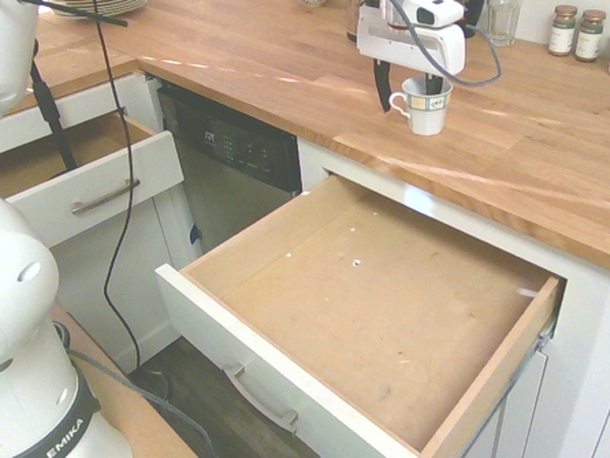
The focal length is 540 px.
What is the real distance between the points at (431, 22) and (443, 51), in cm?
4.8
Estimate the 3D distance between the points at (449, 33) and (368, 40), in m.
0.165
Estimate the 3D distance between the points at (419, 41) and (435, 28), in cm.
4.8
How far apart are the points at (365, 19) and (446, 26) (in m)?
0.155
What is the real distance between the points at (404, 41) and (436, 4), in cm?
8.5
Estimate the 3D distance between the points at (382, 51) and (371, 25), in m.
0.046
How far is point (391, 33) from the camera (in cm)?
86.1
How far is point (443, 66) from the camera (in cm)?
81.3
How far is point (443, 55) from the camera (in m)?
0.805
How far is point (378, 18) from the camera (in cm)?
86.4
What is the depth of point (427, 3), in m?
0.787
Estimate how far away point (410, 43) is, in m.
0.839
